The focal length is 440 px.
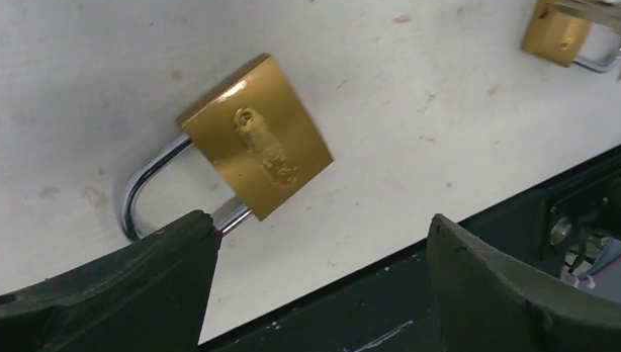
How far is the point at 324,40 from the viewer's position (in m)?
0.216

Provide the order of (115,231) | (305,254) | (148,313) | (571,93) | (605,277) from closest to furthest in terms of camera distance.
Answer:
1. (148,313)
2. (115,231)
3. (305,254)
4. (571,93)
5. (605,277)

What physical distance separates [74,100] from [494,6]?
0.233 m

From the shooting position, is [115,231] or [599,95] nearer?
[115,231]

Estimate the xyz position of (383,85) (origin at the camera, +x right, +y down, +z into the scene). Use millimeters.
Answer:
(42, -51, 244)

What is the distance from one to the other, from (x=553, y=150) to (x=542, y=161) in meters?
0.015

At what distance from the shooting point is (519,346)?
0.231ft

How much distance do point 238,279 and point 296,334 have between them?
6.7 centimetres

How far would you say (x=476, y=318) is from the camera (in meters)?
0.093

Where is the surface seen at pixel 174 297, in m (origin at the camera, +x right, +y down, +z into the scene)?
(-0.034, 0.031, 0.114)

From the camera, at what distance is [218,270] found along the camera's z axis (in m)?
0.241

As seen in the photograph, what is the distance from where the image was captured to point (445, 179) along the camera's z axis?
30.1cm

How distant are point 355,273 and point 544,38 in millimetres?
198

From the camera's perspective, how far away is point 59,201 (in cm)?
18.8

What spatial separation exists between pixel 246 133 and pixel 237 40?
0.041 meters

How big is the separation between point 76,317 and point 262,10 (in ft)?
0.516

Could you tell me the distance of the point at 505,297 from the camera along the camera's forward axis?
7.7 cm

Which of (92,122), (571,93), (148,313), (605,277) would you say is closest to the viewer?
(148,313)

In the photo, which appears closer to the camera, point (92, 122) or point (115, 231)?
point (92, 122)

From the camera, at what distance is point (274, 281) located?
263mm

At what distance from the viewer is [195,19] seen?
0.604 ft

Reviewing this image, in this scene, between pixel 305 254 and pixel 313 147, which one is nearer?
pixel 313 147

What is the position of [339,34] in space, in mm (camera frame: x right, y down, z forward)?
(15, -71, 218)
